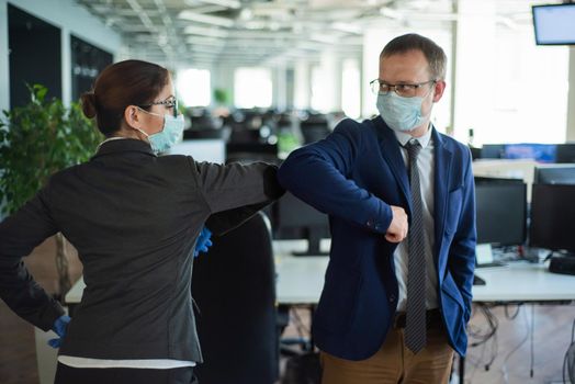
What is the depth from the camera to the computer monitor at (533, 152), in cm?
410.2
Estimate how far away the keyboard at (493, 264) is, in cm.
326.0
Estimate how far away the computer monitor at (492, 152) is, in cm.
409.4
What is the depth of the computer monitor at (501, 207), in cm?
324.8
